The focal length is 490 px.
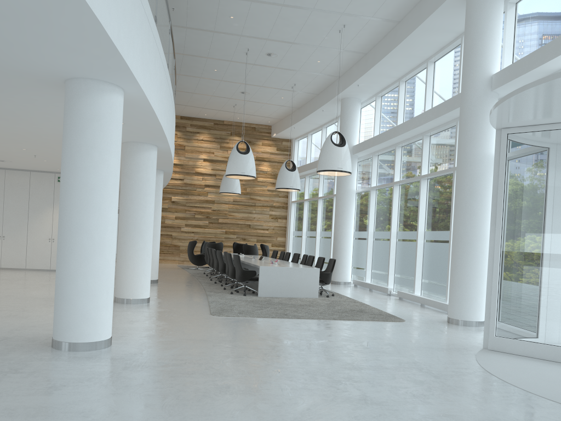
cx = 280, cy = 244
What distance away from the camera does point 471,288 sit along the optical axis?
8.85m

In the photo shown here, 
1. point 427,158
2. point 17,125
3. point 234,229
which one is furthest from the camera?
point 234,229

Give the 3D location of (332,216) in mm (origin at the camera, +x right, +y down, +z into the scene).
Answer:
(1986, -1059, 18441)

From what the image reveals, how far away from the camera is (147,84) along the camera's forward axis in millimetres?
6138

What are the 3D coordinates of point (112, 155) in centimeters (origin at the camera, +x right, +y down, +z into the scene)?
(-197, -104, 568)

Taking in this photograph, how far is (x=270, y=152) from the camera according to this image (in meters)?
22.9

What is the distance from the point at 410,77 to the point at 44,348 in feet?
38.4

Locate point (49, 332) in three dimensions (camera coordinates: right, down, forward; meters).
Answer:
(-3.06, 1.17, 6.45)

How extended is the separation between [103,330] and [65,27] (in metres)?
3.27

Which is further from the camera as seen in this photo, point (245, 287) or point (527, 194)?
point (245, 287)

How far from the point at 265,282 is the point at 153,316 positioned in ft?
12.6

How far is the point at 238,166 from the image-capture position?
1346 centimetres

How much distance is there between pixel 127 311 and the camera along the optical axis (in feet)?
27.9

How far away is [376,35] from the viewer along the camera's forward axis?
12.3 m

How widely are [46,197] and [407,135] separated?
1096 centimetres

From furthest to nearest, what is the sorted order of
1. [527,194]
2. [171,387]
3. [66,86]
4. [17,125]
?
[17,125] → [527,194] → [66,86] → [171,387]

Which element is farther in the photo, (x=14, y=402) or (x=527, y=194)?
(x=527, y=194)

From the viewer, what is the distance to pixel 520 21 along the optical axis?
898 centimetres

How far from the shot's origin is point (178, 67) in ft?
51.1

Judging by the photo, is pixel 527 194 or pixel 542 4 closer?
pixel 527 194

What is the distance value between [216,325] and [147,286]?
2.52m

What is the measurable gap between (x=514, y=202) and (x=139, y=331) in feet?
18.1

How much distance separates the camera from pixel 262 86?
17.1 metres
